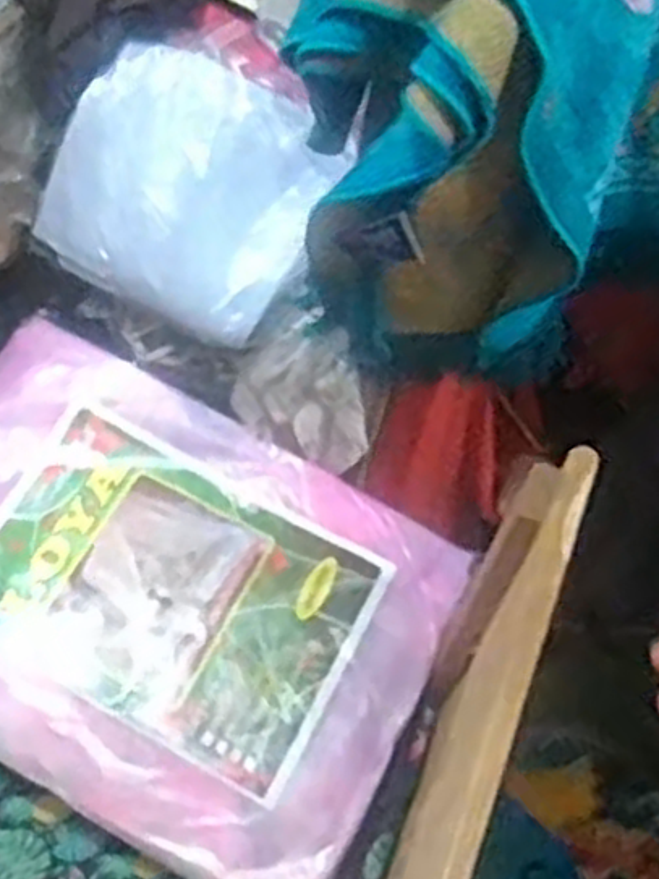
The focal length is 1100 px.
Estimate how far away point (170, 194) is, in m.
0.88
